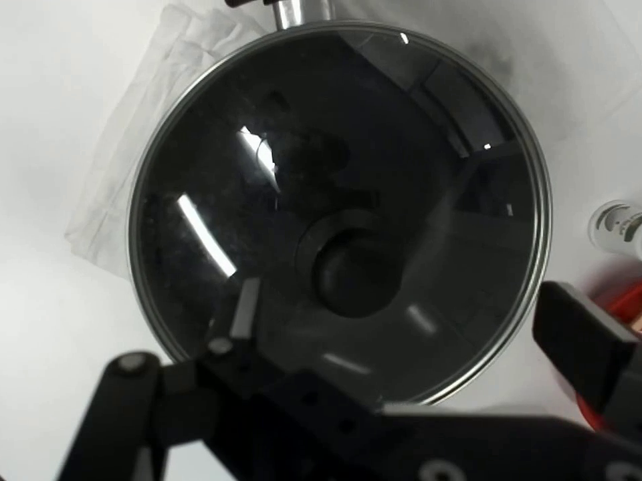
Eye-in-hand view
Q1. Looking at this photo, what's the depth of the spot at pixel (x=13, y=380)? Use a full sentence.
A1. From the lens, the spot at pixel (x=13, y=380) is about 0.400 m away.

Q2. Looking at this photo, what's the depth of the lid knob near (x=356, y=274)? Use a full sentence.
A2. From the lens, the lid knob near (x=356, y=274) is about 0.242 m away.

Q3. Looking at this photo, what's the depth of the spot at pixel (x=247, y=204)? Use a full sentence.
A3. From the lens, the spot at pixel (x=247, y=204) is about 0.269 m away.

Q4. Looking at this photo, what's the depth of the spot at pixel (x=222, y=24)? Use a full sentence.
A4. From the lens, the spot at pixel (x=222, y=24) is about 0.337 m away.

